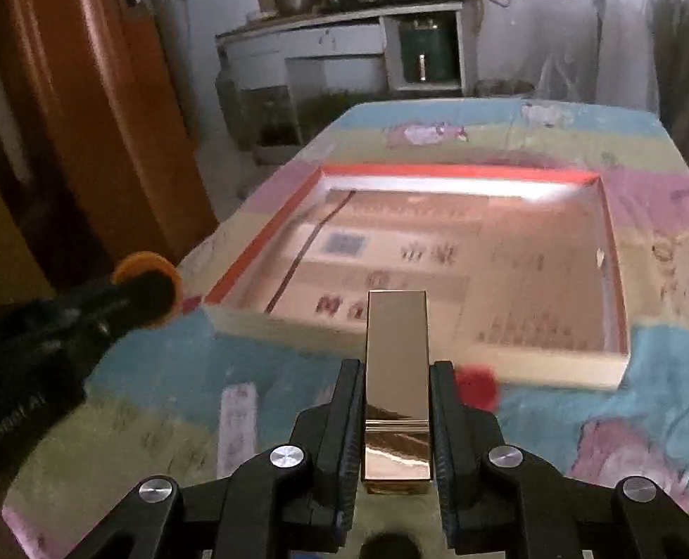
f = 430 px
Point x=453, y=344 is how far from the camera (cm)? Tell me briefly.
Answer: Relative to the camera, point x=453, y=344 sits at a depth of 24.9 cm.
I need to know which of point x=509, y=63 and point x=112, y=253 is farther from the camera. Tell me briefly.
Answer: Seen from the camera, of point x=509, y=63 and point x=112, y=253 the further one is point x=509, y=63.
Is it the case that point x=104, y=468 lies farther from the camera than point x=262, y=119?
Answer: no
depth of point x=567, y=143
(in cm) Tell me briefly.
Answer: Along the camera's viewing axis, point x=567, y=143 is 48.8 cm out.
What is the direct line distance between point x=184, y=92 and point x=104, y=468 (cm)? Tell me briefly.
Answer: As the crow flies, point x=184, y=92 to point x=104, y=468 is 306.4 cm.
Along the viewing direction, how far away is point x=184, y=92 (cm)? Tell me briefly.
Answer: Point x=184, y=92 lies at roughly 276.5 cm from the camera.
